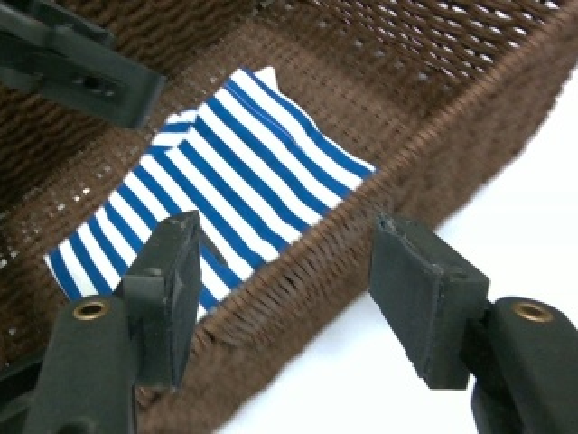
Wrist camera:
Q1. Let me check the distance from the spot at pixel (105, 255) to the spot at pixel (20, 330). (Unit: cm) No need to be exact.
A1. 9 cm

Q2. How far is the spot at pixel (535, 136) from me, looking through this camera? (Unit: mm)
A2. 269 mm

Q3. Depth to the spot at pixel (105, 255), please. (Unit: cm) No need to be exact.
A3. 27 cm

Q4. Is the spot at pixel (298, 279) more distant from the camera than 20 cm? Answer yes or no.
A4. no

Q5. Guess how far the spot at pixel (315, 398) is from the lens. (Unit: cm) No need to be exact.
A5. 23 cm

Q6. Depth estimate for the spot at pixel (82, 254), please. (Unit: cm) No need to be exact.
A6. 27 cm

